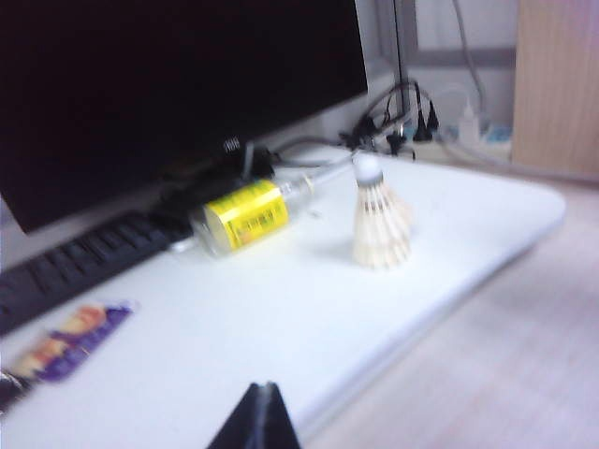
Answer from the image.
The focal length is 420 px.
Q: gripper aperture needed for the yellow label?
(a) 8 cm
(b) 4 cm
(c) 18 cm
(d) 2 cm
A: (a)
Q: Report the depth value at the keyboard.
(a) 49 cm
(b) 100 cm
(c) 24 cm
A: (a)
Q: camera to the yellow label distance pls
(a) 50 cm
(b) 36 cm
A: (a)
